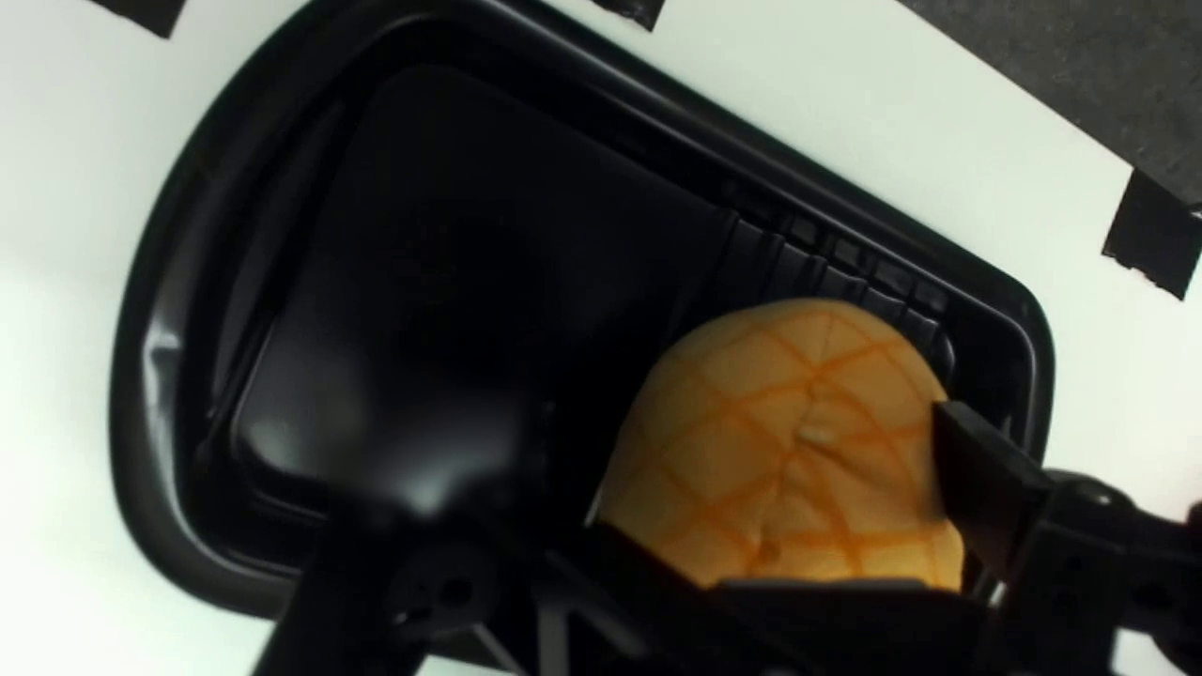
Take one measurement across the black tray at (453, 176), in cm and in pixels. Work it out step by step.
Physical span: about 18.1 cm
Edge pixels: (117, 345), (861, 192)
Span in the image = sqrt((861 - 117)^2 + (345 - 192)^2) = 760 px
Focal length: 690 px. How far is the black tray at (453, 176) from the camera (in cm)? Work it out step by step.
Distance = focal length * physical span / span in the image = 690 * 18.1 / 760 = 16.4 cm
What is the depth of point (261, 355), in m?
0.17
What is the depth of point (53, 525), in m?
0.17
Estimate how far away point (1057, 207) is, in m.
0.24
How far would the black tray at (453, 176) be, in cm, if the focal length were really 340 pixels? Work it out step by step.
Distance = focal length * physical span / span in the image = 340 * 18.1 / 760 = 8.1 cm
